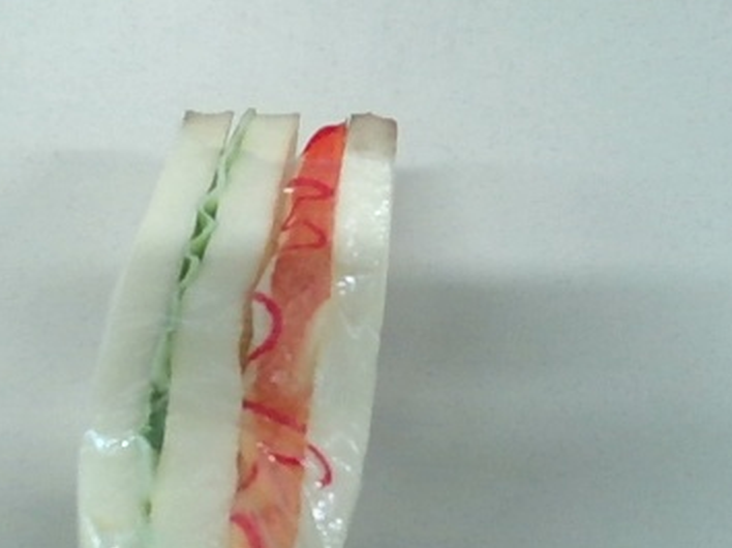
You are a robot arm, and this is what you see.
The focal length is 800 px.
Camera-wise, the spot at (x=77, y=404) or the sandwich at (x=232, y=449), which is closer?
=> sandwich at (x=232, y=449)
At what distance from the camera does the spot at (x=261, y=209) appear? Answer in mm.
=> 127
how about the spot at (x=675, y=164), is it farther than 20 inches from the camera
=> No.
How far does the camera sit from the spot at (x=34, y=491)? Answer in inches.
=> 9.7
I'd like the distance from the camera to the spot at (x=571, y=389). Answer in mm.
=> 264
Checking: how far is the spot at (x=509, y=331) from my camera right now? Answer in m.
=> 0.258
